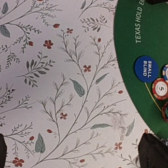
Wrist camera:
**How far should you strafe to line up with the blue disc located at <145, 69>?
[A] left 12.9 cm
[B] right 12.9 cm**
B

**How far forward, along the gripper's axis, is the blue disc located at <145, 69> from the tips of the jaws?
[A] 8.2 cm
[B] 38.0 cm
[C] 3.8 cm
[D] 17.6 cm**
D

